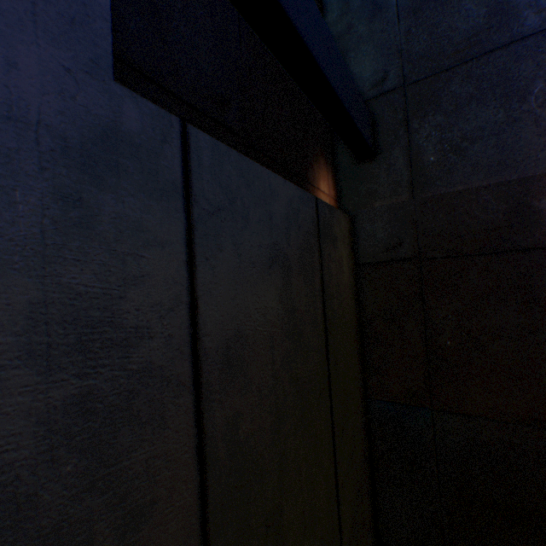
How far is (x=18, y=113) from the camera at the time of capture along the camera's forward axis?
0.47 metres

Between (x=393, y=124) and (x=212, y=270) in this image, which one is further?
(x=393, y=124)

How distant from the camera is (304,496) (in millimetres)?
1191

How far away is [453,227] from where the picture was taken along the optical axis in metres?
1.76

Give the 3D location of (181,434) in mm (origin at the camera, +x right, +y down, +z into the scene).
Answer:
(-233, 410, 693)

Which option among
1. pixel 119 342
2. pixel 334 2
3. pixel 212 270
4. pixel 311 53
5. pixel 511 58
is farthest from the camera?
pixel 334 2

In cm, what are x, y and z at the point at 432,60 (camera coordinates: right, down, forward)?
(107, -142, 182)

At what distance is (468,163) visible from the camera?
1.72m

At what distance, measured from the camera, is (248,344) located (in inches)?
37.3

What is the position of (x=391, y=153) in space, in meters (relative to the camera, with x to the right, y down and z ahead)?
(0.85, -0.86, 1.96)

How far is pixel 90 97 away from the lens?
0.57 meters

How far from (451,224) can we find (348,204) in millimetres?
710

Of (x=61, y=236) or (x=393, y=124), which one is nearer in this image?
(x=61, y=236)

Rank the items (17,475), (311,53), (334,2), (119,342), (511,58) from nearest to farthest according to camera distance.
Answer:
1. (17,475)
2. (119,342)
3. (311,53)
4. (511,58)
5. (334,2)

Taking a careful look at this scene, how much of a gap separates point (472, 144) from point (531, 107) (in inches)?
12.3

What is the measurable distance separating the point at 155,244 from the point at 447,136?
198cm

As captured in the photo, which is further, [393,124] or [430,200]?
[393,124]

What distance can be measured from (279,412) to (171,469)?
50 cm

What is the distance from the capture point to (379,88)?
2.01 meters

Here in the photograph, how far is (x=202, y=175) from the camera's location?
82 cm

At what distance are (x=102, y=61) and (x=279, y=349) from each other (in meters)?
1.01

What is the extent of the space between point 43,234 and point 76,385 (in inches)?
11.1

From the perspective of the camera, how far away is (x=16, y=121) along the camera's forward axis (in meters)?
0.47
